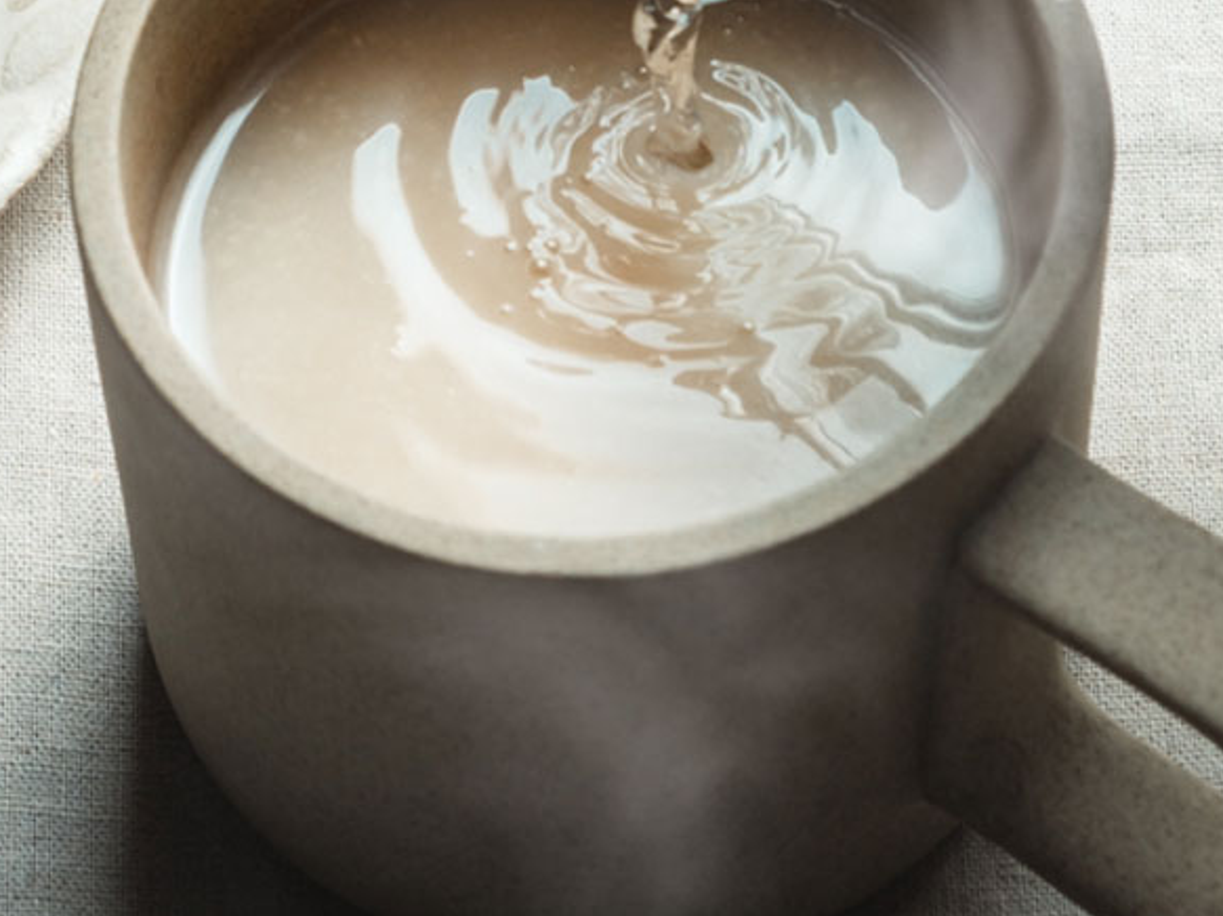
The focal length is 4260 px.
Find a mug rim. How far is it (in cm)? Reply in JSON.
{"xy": [507, 545], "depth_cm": 35.3}
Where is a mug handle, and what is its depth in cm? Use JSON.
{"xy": [1198, 675], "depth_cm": 35.0}
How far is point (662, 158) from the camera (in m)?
0.423
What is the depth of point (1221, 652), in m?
0.351
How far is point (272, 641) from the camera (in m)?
0.377
